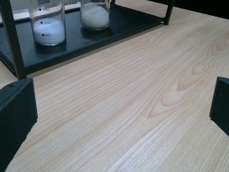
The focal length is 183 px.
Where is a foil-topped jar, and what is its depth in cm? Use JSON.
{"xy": [47, 12], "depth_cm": 34.0}
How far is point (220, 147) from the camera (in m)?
0.208
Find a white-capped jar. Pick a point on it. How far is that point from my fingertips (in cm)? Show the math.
Where the fingertips would meet: pixel (118, 85), depth ~ 11.4 cm
White-capped jar: pixel (96, 3), depth ~ 41.3 cm
Ahead = object depth - fingertip depth = 41.3 - 11.4 = 29.9 cm
Right of the fingertips ~ -2.6 cm
Down from the fingertips ~ -16.5 cm
Total distance = sqrt(ahead**2 + right**2 + down**2) = sqrt(29.9**2 + (-2.6)**2 + (-16.5)**2) = 34.2 cm
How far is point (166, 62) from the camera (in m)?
0.368
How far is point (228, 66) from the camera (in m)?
0.370
